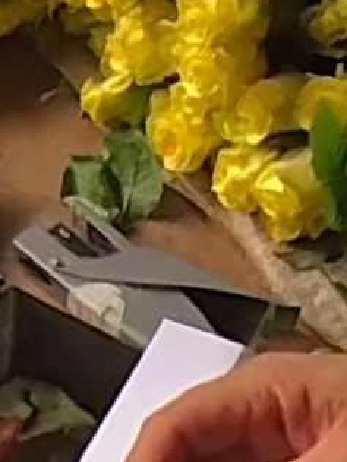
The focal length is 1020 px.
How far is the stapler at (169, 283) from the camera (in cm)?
55.1
